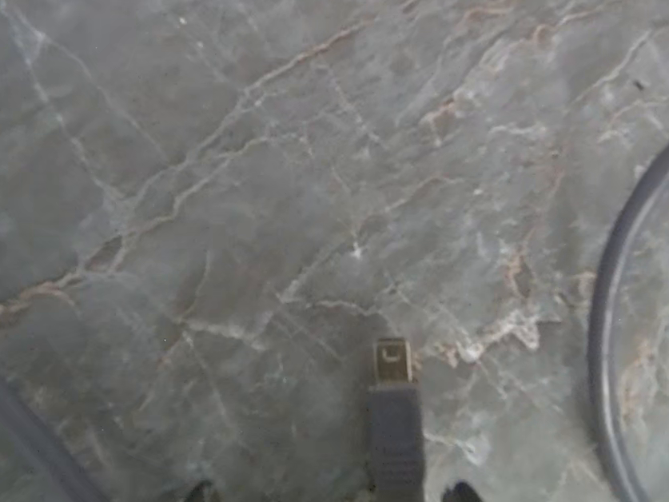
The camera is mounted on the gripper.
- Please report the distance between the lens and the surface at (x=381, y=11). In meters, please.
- About 0.107 m
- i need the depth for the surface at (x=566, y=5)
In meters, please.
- About 0.115 m
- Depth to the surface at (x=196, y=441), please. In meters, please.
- About 0.104 m
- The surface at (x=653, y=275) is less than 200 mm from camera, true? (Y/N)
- Y
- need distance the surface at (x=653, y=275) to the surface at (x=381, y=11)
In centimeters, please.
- About 8.3 cm
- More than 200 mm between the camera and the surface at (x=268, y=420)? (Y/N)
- N
